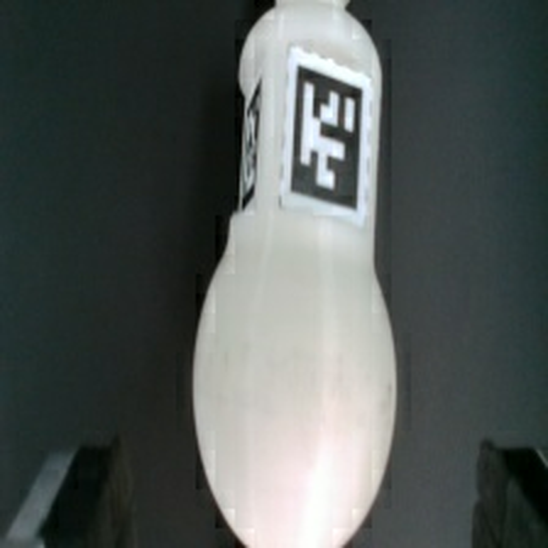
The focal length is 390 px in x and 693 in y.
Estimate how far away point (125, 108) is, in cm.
14.5
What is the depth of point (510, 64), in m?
0.150
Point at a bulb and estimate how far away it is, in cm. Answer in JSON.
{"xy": [294, 368], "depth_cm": 9.4}
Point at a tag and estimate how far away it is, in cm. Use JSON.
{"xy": [326, 135], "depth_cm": 10.6}
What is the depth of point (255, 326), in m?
0.096
